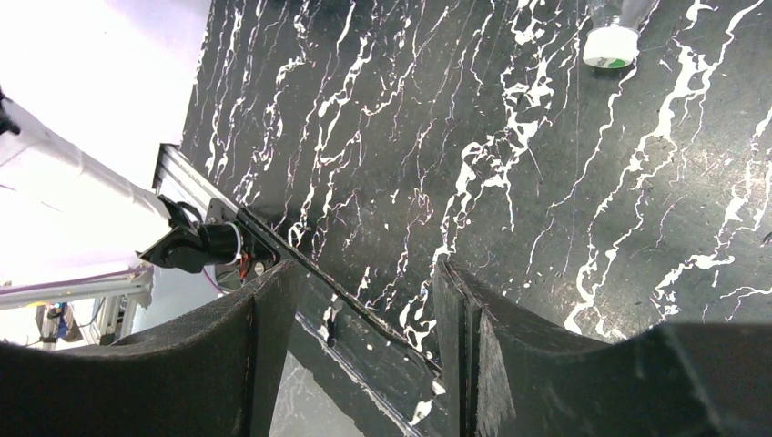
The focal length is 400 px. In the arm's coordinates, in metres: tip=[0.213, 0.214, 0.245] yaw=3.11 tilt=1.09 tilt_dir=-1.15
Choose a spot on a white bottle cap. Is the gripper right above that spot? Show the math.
White bottle cap: at (612, 41)
Where the gripper would land: (552, 251)
Error right in the image ≈ 0.057 m
Error up in the image ≈ 0.143 m
Image right, in the arm's axes = (cos(yaw), sin(yaw)) = (cos(3.11), sin(3.11)) = (-1.000, 0.032)
Image up, in the arm's axes = (-sin(yaw), cos(yaw)) = (-0.032, -1.000)
Move = error right × image right + error up × image up = 0.057 × (-1.000, 0.032) + 0.143 × (-0.032, -1.000) = (-0.062, -0.141) m
Target = tip + move = (0.213, 0.214) + (-0.062, -0.141) = (0.151, 0.073) m
Length of the move = √((-0.062)² + (-0.141)²) = 0.154 m
Lined up (within 0.02 m)? 0.154 ≥ 0.02, so no
